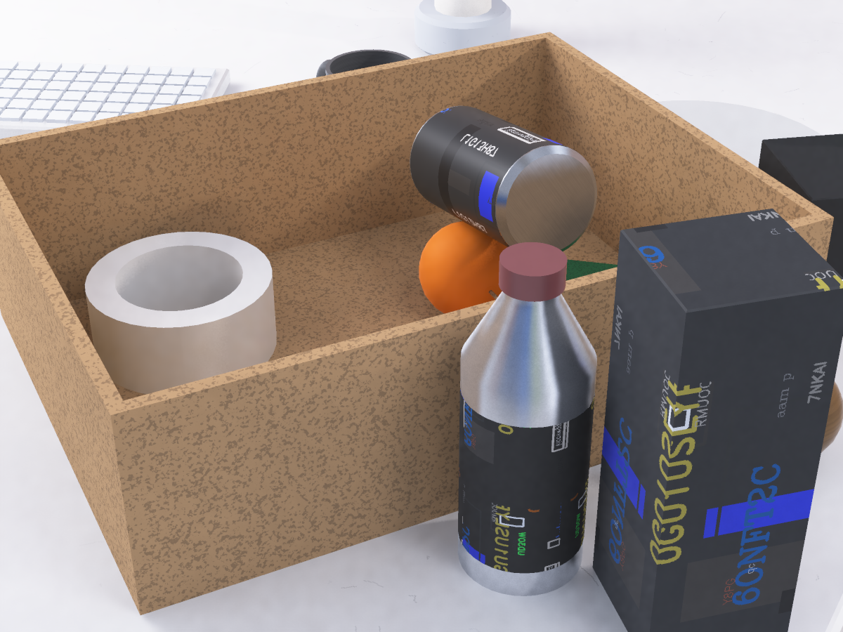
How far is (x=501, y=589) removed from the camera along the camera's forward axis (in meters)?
0.704

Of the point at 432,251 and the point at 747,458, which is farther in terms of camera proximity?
the point at 432,251

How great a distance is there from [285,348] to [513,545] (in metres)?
0.249

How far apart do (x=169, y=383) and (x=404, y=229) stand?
0.784 feet

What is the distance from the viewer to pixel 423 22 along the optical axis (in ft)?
4.146

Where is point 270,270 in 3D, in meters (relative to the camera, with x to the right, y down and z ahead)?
(-0.091, -0.028, 0.867)

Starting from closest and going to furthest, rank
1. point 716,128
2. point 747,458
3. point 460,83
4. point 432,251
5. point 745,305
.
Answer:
point 745,305 → point 747,458 → point 432,251 → point 460,83 → point 716,128

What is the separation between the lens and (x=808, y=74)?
1.240 m

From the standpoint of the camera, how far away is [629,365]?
0.629 meters

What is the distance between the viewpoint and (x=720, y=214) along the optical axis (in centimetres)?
85.8

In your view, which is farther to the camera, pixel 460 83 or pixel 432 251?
pixel 460 83

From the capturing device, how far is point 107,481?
68.5cm

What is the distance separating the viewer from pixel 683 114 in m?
1.137

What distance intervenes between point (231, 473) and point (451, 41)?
669 mm

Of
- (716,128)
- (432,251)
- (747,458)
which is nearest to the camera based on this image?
(747,458)

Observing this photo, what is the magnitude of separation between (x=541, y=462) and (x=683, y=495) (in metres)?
0.074

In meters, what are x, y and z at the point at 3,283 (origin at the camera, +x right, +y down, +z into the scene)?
(-0.251, -0.020, 0.866)

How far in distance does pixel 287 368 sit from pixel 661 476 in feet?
0.577

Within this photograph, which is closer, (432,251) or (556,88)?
(432,251)

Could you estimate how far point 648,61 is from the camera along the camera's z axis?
1.266m

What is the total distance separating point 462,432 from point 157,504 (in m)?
0.146

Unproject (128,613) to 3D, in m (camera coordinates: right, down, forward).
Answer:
(-0.141, 0.144, 0.695)

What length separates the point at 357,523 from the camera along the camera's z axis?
729 millimetres
